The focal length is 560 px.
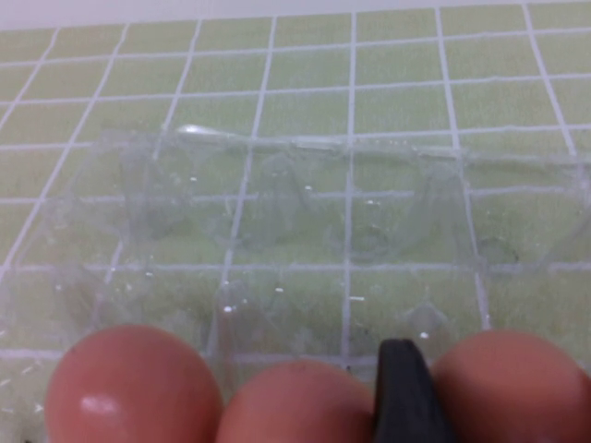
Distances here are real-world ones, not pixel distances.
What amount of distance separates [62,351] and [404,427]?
0.167 metres

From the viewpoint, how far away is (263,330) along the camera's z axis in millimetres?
209

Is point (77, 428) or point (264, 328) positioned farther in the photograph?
point (264, 328)

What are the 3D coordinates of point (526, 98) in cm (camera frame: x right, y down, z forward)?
(11.8, -6.9, 28.7)

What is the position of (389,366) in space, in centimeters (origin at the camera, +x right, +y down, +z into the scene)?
(1.8, 2.5, 10.4)

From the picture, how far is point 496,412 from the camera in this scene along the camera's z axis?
4.23 inches

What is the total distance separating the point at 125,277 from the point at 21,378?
53 millimetres

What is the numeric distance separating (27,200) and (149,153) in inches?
2.44

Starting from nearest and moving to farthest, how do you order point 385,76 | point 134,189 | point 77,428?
point 77,428
point 134,189
point 385,76

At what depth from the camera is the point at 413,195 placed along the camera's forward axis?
0.814 feet

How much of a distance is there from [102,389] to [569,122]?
0.242 m

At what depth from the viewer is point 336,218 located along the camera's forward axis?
0.799ft

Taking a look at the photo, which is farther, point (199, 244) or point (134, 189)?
point (134, 189)

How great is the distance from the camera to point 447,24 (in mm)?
339

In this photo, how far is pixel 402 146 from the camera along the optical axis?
27.2 centimetres

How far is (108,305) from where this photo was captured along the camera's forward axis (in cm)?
22.5

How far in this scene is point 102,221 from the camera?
0.258 metres

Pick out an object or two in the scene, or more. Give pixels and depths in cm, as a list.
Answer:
- tray [305, 202]: 25.2 cm
- held egg [512, 389]: 10.7 cm
